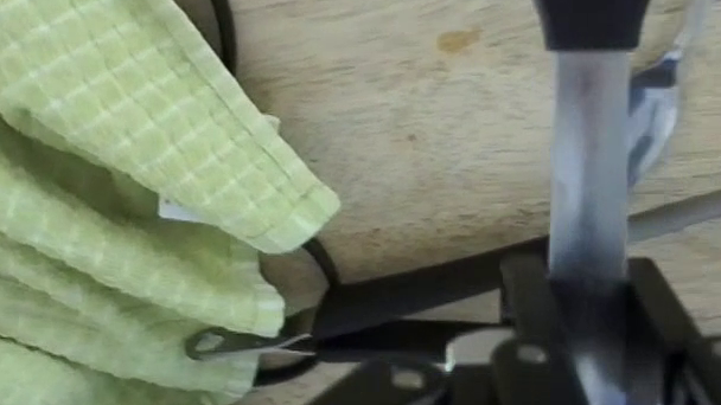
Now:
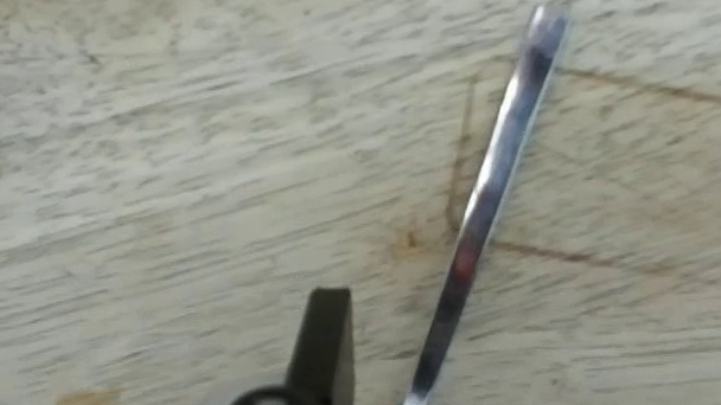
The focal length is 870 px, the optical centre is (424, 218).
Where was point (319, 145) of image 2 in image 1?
out of view
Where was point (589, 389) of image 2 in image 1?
out of view
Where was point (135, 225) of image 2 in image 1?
out of view
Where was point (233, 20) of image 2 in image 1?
out of view
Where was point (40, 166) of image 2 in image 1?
out of view
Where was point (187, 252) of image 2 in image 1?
out of view
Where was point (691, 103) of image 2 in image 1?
out of view
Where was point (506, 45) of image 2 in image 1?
out of view
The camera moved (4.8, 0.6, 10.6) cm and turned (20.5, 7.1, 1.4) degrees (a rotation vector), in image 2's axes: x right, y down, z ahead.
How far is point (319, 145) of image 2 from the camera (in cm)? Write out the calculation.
Same point in image 1: out of view, so can't triangulate
Depth ≈ 18.4 cm
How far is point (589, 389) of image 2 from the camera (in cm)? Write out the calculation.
Same point in image 1: out of view, so can't triangulate
Depth ≈ 19.7 cm
